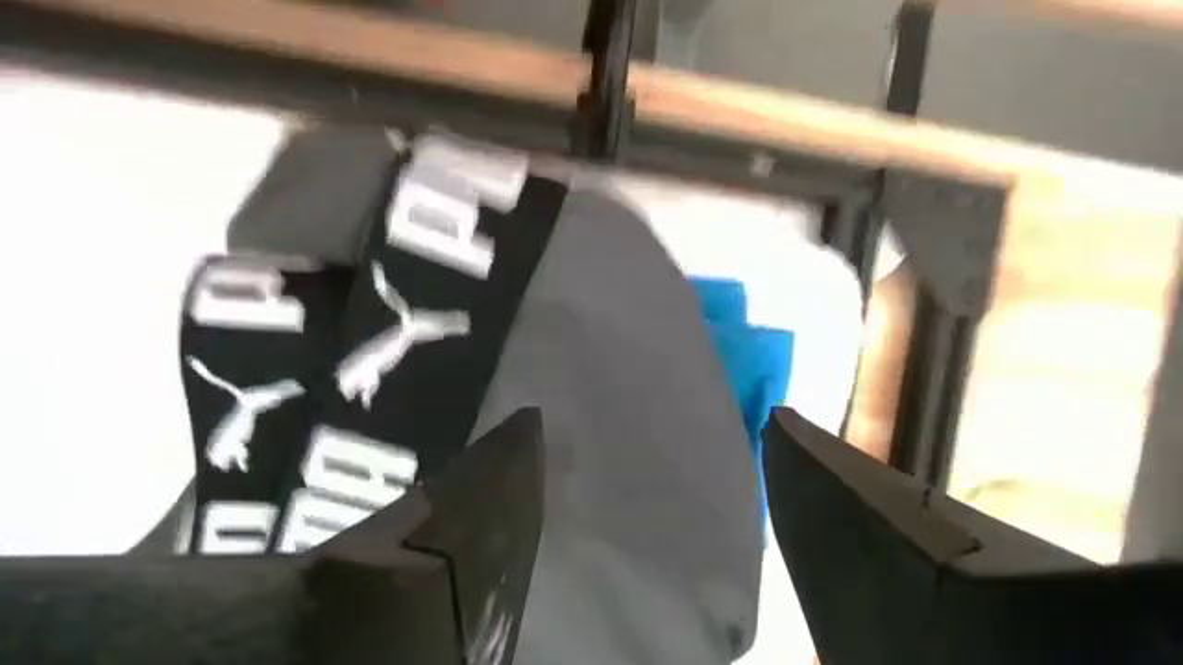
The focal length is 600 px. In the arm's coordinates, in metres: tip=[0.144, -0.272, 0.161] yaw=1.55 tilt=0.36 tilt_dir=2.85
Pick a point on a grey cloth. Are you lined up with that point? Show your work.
Grey cloth: at (651, 418)
Going straight down, the gripper lands at: (603, 392)
Gap right in the image ≈ 0.015 m
Gap up in the image ≈ -0.008 m
Image right, in the arm's axes = (cos(yaw), sin(yaw)) = (cos(1.55), sin(1.55)) = (0.021, 1.000)
Image up, in the arm's axes = (-sin(yaw), cos(yaw)) = (-1.000, 0.021)
Move = gap right × image right + gap up × image up = 0.015 × (0.021, 1.000) + (-0.008) × (-1.000, 0.021) = (0.008, 0.015) m
New position = tip + move = (0.144, -0.272) + (0.008, 0.015) = (0.152, -0.257) m
Distance to move = √(0.008² + 0.015²) = 0.017 m
Lined up (within 0.02 m)? 0.017 < 0.02, so yes
